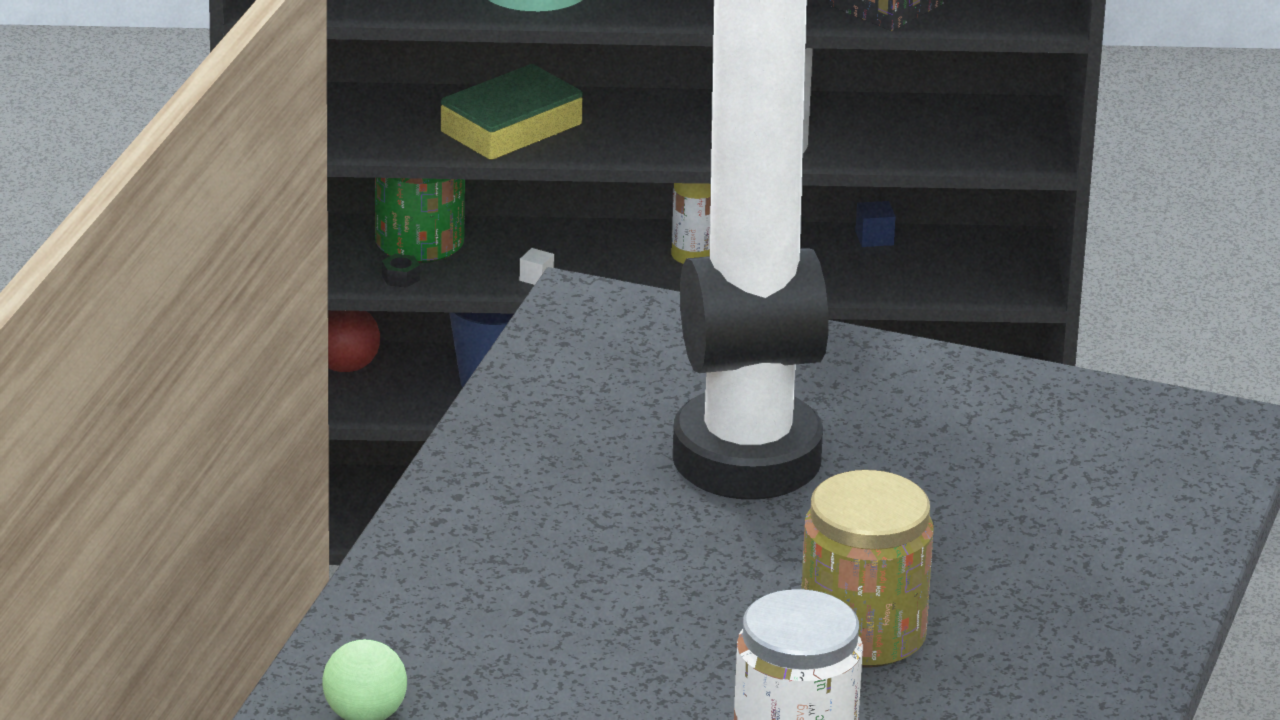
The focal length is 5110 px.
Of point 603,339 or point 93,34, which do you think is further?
point 93,34

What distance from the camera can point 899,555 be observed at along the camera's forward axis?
3464 millimetres

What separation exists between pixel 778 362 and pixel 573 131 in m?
1.18

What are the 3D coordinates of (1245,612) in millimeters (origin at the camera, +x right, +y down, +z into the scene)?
(586, 244, 4944)

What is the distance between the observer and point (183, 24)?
592.8 cm

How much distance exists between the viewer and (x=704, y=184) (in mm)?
4847

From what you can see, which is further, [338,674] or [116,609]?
[116,609]

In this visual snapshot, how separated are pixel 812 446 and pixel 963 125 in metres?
1.20

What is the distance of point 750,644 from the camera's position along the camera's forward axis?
10.956ft

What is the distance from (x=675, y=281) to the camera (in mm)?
4862

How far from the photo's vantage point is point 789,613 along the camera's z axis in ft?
11.02

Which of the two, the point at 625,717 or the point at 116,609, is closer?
the point at 625,717

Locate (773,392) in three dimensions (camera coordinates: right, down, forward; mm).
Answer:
(96, 23, 3672)

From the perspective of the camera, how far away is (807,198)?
195.06 inches

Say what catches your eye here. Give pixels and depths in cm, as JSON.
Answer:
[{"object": "jar", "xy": [798, 659], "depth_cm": 332.2}]

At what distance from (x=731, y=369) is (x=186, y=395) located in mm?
424

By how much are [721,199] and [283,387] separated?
0.54m

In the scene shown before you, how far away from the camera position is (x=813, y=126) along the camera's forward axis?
4833 mm
